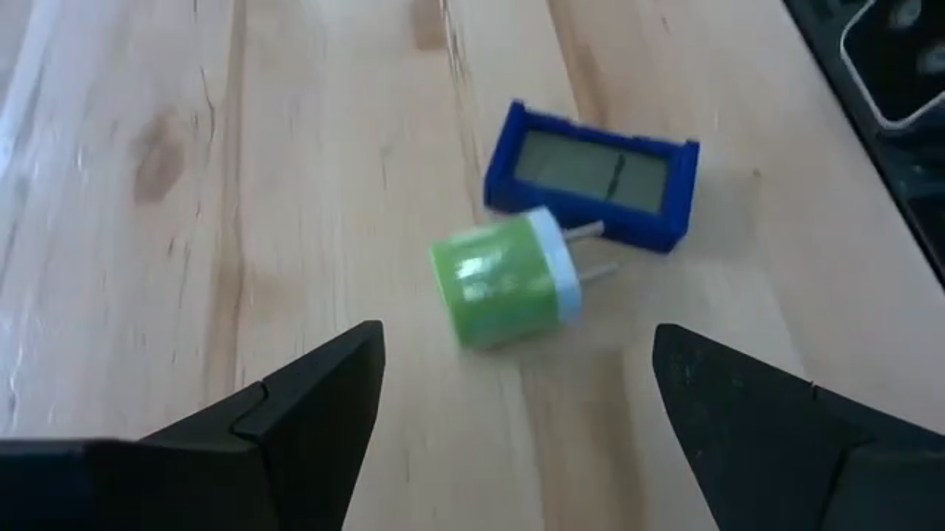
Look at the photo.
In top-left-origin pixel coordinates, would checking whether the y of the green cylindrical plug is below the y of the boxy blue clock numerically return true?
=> No
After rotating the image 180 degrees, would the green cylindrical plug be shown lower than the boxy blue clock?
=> No
